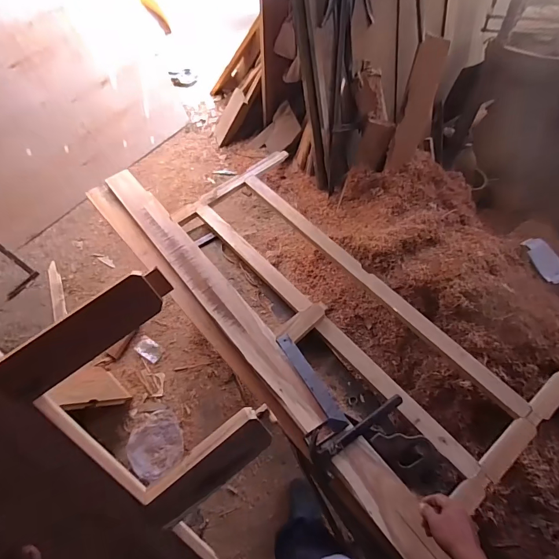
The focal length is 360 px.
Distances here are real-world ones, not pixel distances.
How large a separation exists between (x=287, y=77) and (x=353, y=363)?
1668 millimetres

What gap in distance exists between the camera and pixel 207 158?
2.315 metres

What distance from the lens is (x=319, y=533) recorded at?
1.122m

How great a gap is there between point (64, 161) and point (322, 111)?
1.470 metres

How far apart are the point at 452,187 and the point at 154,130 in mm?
1854

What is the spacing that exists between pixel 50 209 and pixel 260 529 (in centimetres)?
195.0

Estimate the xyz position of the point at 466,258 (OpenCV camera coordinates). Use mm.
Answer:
(702, -76, 1331)

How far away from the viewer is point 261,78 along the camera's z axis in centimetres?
209.8

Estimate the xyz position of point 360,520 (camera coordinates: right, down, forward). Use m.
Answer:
(0.198, 0.588, 0.848)

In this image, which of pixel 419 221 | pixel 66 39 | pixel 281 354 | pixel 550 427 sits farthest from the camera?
pixel 66 39

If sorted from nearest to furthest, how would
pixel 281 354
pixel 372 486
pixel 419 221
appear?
pixel 372 486
pixel 281 354
pixel 419 221

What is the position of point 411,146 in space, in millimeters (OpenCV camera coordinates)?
(617, -615, 1678)

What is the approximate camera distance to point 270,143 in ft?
7.347

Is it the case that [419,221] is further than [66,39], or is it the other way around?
[66,39]

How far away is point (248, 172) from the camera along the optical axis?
59.95 inches

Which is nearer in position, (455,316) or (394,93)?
(455,316)

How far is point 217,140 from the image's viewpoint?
2.375 meters

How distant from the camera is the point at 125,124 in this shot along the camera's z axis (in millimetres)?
2230

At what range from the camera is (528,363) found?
3.903 feet

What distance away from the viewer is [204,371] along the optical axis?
1.598 meters

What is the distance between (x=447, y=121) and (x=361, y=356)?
190.7 centimetres

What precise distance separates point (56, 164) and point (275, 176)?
3.994ft
